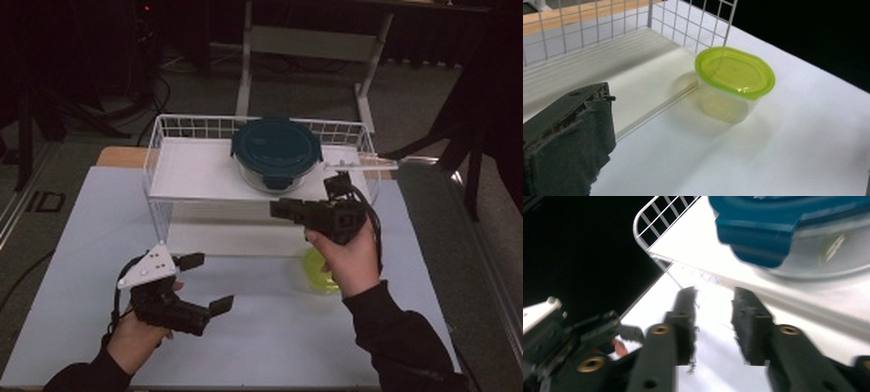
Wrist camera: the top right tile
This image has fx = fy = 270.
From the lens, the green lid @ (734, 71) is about 13.7 in away.
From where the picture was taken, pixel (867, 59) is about 38.9 in away.
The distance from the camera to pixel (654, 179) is 10.8 in.
